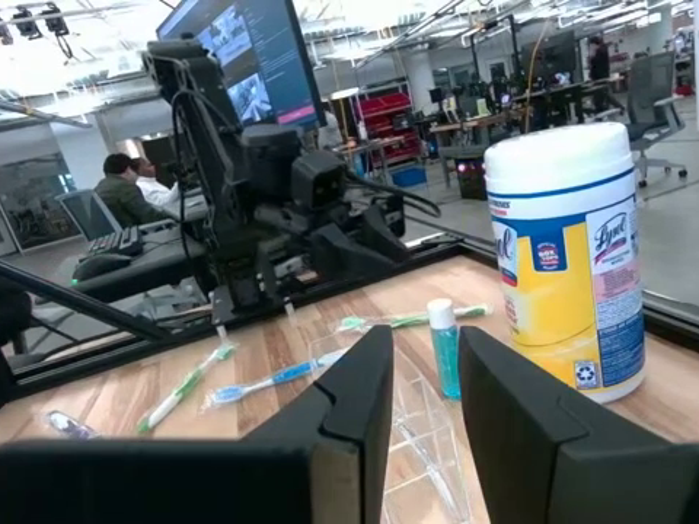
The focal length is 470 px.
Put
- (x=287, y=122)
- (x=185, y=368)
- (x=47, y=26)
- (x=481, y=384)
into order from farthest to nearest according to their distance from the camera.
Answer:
(x=47, y=26), (x=287, y=122), (x=185, y=368), (x=481, y=384)

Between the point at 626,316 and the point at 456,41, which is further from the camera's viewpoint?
the point at 456,41

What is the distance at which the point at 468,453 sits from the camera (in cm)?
35.8

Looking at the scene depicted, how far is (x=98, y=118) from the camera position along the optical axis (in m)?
5.452

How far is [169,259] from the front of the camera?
1104 millimetres

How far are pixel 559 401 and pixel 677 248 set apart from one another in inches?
134.24

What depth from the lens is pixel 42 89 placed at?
528.6 centimetres

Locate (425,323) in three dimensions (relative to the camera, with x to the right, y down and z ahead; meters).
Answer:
(0.098, 0.078, 0.595)

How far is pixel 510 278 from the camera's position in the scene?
1.228 ft

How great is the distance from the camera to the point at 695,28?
5.080m

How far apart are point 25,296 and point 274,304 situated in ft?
1.187

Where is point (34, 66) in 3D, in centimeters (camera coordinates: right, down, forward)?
(-333.5, -208.0, 522.0)

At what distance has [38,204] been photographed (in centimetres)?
543.1

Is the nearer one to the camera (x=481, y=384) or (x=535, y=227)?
(x=481, y=384)

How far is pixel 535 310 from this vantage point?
0.361m

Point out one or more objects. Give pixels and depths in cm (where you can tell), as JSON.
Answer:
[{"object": "monitor", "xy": [238, 66], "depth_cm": 119.7}, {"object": "seated person", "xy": [128, 185]}]

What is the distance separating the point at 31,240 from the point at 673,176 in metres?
6.772

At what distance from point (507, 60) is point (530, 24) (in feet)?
1.466
